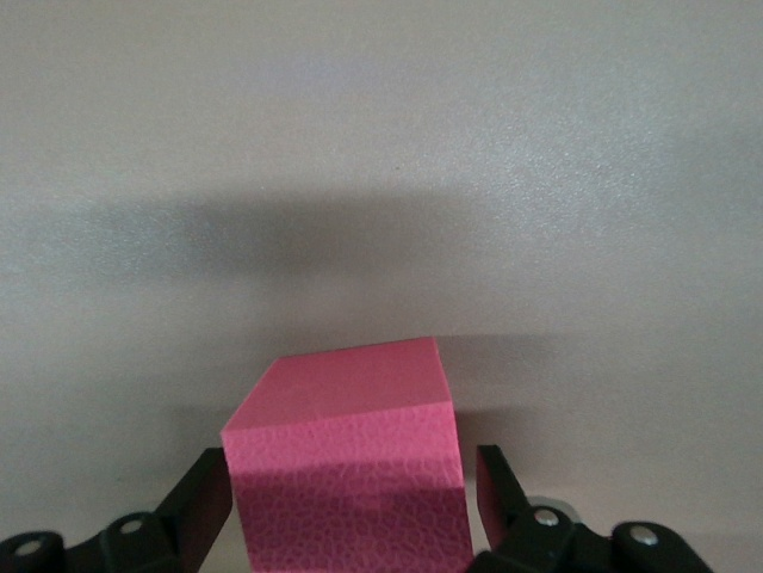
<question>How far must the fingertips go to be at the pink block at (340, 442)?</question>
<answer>50 mm</answer>
